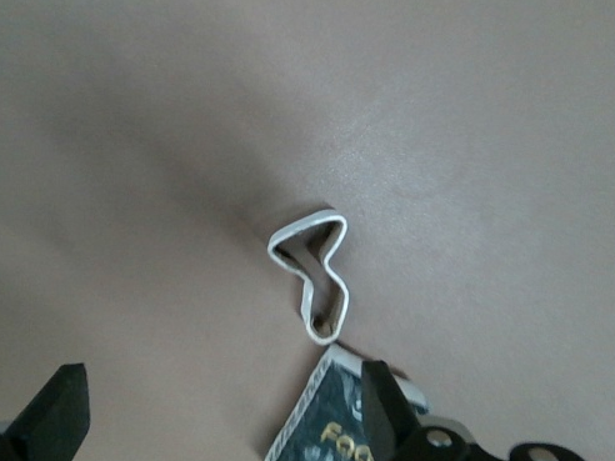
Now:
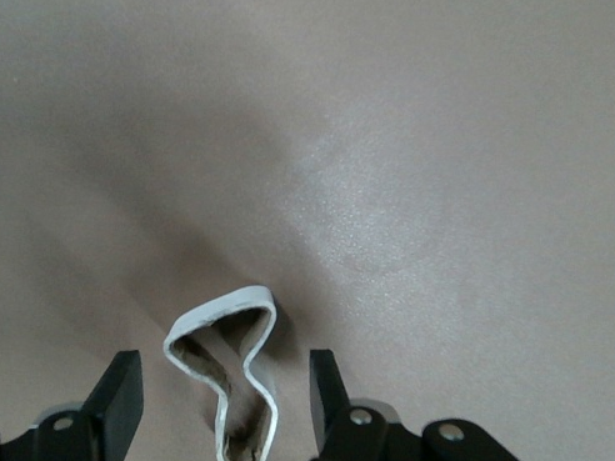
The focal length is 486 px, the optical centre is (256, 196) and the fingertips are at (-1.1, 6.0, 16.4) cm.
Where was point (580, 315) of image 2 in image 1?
[574, 227]
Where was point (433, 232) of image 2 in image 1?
[460, 167]
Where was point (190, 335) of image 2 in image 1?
[286, 242]
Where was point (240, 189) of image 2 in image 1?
[316, 139]
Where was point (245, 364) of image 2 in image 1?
[325, 261]
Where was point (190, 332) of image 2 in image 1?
[287, 239]
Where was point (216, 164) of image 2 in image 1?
[291, 125]
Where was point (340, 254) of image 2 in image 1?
[390, 184]
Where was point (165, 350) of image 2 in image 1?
[269, 251]
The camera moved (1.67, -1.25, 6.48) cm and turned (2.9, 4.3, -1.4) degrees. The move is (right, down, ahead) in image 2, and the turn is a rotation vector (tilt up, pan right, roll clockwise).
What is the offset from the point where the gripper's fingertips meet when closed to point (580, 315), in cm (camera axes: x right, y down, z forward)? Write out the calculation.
Match in image 1: (574, 227)
Lens distortion: small
Without the rotation = (574, 227) rotated by (-2.9, -4.3, 1.4) degrees = (525, 257)
Disparity in y = 257 − 315 = -58 px
Pixels from centre = 257 − 196 = 61 px
Depth = (focal length × move down − pixels from centre × move ahead) / disparity = (486 × (-1.25) − 61 × 6.48) / (-58) = (-607.5 − 395.28) / (-58) = -1002.78 / (-58) = 17.3 cm
Right of the camera ≈ 11.7 cm
Down from the camera ≈ 4.3 cm
From the fingertips = (right, down, depth) − fingertips = (11.7, 4.3, 17.3) − (-1.1, 6.0, 16.4) = (12.8, -1.7, 0.9) cm
Between the fingers? no
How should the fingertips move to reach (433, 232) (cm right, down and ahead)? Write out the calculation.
Match in image 1: (460, 167)
Lens distortion: small
Without the rotation = (460, 167) rotated by (-2.9, -4.3, 1.4) degrees = (418, 197)
Disparity in y = 197 − 232 = -35 px
Pixels from centre = 197 − 196 = 1 px
Depth = (focal length × move down − pixels from centre × move ahead) / disparity = (486 × (-1.25) − 1 × 6.48) / (-35) = (-607.5 − 6.48) / (-35) = -613.98 / (-35) = 17.5 cm
Right of the camera = (x − centre x) × depth / focal length = (433 − 256) × 17.5 / 486 = 6.4 cm
Down from the camera = (y − centre y) × depth / focal length = (232 − 196) × 17.5 / 486 = 1.3 cm
From the fingertips = (right, down, depth) − fingertips = (6.4, 1.3, 17.5) − (-1.1, 6.0, 16.4) = (7.5, -4.7, 1.1) cm
Between the fingers? no
